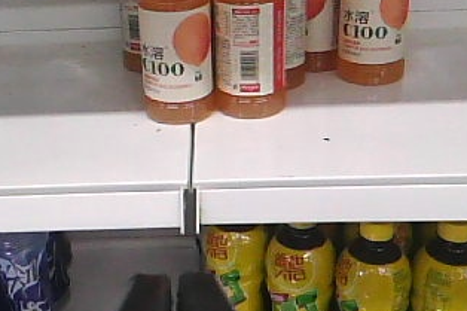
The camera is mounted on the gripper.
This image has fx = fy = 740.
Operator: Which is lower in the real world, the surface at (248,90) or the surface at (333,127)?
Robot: The surface at (333,127)
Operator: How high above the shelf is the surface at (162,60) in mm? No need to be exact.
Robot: Around 60 mm
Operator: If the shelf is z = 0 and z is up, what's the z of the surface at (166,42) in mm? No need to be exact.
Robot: Around 77 mm
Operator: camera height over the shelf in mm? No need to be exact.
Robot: Around 291 mm
